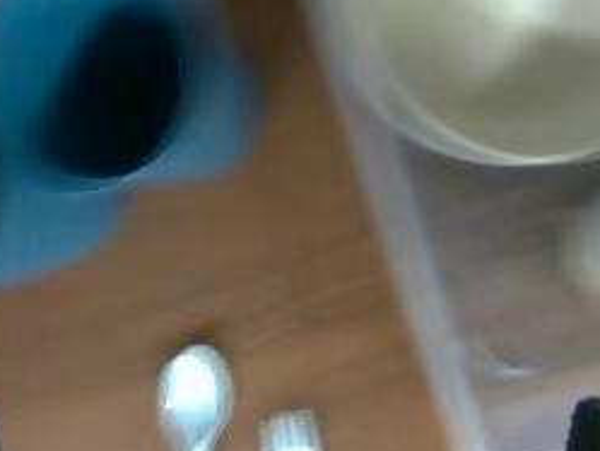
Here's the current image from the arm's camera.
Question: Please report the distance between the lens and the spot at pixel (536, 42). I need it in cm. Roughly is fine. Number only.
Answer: 40

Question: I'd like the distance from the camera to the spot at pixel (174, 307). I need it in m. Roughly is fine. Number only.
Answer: 0.45

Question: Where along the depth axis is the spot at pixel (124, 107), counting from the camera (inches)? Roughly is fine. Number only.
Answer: 16

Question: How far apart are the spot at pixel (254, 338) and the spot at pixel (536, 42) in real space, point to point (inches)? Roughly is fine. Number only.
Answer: 9

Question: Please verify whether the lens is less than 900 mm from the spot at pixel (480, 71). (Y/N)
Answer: Y

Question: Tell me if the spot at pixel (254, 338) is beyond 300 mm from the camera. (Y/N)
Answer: Y

